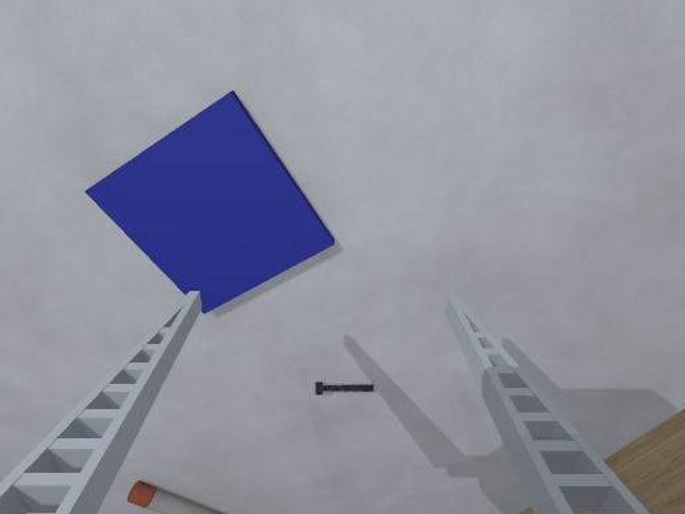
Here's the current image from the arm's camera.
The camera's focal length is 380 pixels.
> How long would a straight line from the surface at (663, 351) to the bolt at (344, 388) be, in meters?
0.204 m
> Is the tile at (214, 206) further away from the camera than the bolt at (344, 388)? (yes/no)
no
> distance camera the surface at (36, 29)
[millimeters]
143 mm
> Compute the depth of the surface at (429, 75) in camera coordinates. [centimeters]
15.7 cm
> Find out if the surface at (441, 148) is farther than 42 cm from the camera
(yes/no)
no
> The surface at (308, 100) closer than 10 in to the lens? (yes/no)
yes
